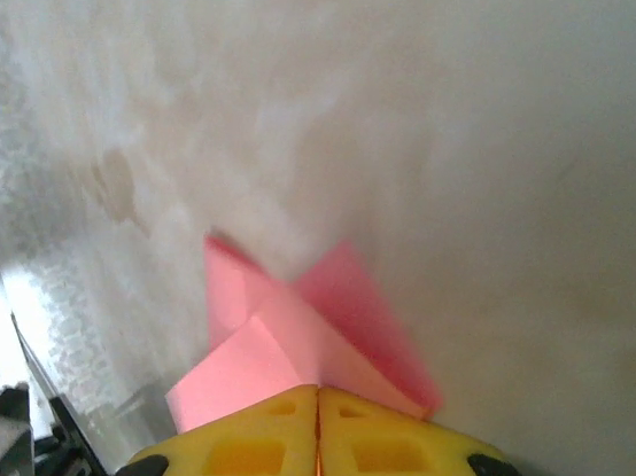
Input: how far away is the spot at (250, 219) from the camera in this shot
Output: 10 cm
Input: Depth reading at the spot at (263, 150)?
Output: 9 cm
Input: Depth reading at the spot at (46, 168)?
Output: 22 cm
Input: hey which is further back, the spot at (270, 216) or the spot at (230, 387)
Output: the spot at (230, 387)
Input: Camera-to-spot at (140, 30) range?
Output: 11 cm
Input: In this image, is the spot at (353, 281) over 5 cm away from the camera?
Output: yes
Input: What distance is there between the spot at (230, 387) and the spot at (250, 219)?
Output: 6 cm
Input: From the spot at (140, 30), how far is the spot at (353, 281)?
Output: 8 cm
